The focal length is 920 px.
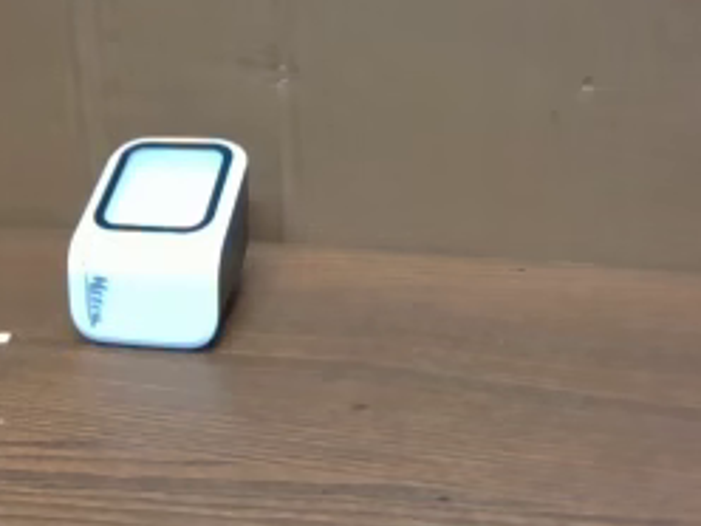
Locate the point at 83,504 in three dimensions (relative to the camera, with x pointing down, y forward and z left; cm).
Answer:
(10.7, 39.3, 11.9)

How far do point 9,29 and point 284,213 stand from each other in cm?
24.0

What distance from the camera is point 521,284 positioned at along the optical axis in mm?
603

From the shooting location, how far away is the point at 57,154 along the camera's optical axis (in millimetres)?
675

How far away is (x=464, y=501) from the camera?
1.326ft

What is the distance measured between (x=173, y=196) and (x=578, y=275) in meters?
0.266

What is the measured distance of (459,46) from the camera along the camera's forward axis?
59.3cm

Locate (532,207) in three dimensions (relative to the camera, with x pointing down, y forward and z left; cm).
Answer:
(-3.6, 62.7, -11.7)

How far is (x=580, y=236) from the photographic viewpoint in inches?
24.75

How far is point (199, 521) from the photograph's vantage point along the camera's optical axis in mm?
386

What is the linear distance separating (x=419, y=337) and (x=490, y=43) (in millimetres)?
192

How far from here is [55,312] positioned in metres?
0.559

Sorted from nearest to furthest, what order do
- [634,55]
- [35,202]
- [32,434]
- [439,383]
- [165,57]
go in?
[32,434] < [439,383] < [634,55] < [165,57] < [35,202]

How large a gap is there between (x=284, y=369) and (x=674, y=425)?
19.5 cm

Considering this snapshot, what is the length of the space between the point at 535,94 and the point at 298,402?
0.848 feet

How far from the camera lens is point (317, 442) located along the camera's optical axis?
441mm

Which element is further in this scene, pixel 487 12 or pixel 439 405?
pixel 487 12

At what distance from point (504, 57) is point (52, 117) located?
1.067 ft

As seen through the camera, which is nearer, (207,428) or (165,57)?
(207,428)

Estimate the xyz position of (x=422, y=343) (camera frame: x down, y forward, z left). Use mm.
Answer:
(46, 530, -39)

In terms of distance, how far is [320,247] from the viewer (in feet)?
2.153

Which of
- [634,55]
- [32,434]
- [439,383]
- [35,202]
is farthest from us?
[35,202]

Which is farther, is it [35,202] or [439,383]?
[35,202]
